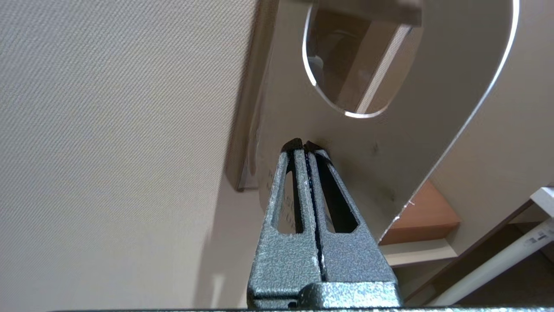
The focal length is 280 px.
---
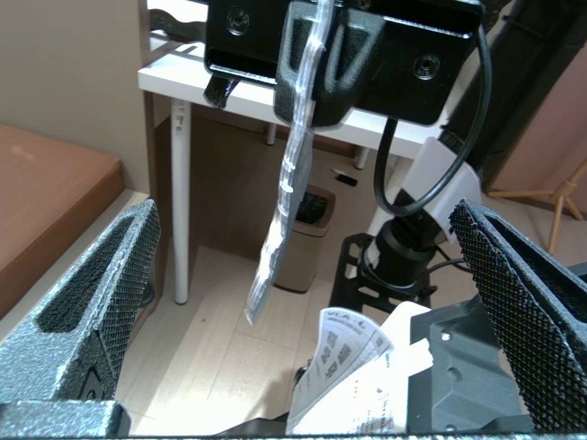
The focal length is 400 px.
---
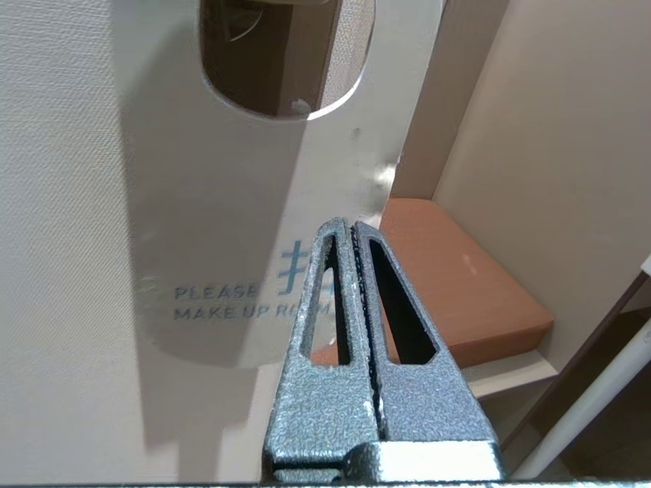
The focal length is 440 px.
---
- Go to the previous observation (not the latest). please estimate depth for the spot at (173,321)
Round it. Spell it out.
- one hundred fifteen centimetres
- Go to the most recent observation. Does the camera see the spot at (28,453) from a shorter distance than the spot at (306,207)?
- no
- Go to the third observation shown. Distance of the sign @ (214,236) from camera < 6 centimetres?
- no
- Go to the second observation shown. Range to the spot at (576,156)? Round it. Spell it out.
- two hundred two centimetres
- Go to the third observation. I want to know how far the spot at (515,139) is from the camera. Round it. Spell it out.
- ninety-one centimetres
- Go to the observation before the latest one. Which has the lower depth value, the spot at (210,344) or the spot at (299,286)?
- the spot at (210,344)
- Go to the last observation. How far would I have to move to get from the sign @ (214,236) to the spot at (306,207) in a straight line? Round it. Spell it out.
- three centimetres
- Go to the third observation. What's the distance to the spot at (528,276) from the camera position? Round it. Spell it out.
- ninety centimetres
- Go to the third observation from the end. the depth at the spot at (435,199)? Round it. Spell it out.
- eighty-three centimetres
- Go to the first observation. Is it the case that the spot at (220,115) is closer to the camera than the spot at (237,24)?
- no
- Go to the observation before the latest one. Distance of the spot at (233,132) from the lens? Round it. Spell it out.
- two hundred four centimetres
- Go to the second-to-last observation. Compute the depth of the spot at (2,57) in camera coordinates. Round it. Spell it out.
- seventy-eight centimetres
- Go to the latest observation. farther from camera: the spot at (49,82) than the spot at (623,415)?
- no
